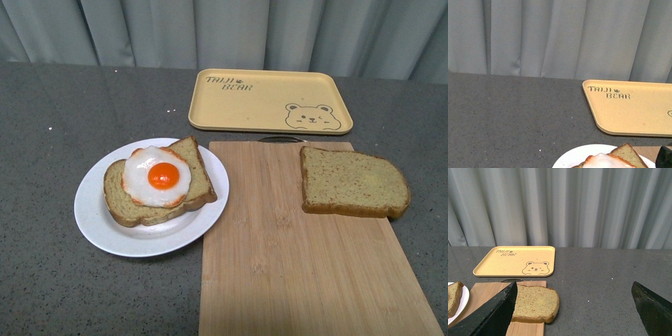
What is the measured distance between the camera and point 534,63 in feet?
2.372

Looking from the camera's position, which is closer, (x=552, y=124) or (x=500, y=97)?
(x=552, y=124)

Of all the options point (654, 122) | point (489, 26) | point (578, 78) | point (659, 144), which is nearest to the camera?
point (659, 144)

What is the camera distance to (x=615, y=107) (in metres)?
0.646

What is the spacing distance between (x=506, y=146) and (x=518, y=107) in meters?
0.142

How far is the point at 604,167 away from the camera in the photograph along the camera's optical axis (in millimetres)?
366

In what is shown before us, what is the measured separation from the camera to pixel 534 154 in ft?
1.500

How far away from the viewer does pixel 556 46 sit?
69.4cm

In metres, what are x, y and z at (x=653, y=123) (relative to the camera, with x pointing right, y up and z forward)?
(0.211, -0.091, 0.606)

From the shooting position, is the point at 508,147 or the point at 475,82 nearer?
the point at 508,147

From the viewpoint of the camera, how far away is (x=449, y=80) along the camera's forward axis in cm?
67.2

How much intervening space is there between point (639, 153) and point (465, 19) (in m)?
0.511

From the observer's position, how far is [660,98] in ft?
2.376

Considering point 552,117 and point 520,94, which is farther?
point 520,94

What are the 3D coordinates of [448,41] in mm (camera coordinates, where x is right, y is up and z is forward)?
(-301, 116, 666)

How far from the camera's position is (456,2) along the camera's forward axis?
61.4 centimetres

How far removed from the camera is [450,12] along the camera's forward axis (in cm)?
62.5

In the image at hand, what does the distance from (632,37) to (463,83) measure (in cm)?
46.6

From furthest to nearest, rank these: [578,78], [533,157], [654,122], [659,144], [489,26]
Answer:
[578,78]
[489,26]
[654,122]
[659,144]
[533,157]

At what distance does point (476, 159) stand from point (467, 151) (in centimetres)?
2.6

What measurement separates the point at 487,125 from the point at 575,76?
32.4cm

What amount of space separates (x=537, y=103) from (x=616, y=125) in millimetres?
190

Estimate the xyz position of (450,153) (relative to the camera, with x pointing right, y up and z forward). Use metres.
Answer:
(-0.197, -0.125, 0.426)
